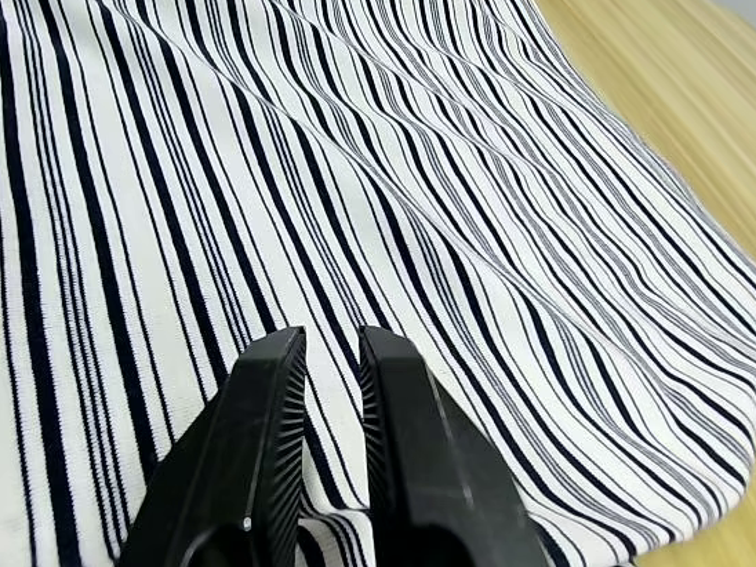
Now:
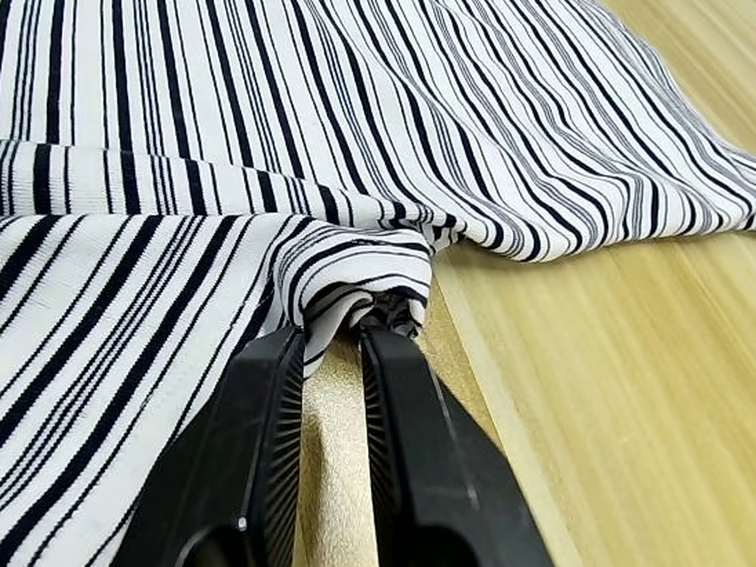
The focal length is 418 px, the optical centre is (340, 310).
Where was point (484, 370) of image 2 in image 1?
hidden
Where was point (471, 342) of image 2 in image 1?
hidden
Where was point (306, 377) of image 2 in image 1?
hidden
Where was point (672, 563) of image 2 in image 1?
out of view
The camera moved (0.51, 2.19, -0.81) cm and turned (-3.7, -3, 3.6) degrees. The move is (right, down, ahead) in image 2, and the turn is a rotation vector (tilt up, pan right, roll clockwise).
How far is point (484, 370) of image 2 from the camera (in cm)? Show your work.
Same point in image 1: hidden, so can't triangulate
Estimated depth ≈ 12.6 cm
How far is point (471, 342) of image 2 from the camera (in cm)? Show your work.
Same point in image 1: hidden, so can't triangulate
Estimated depth ≈ 13.0 cm
